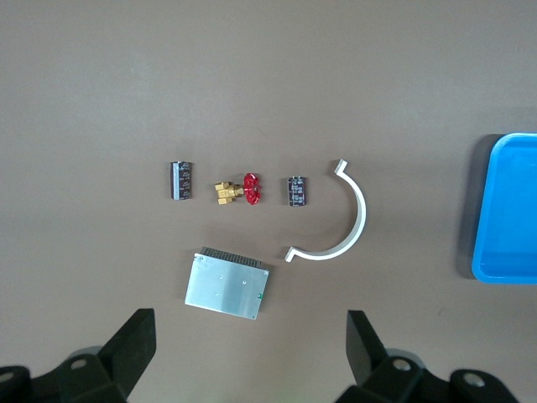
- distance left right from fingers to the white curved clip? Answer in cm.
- Right by 14.5 centimetres
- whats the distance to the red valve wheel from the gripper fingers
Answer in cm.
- 36.9 centimetres
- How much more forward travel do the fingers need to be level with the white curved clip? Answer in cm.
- 39.9 centimetres
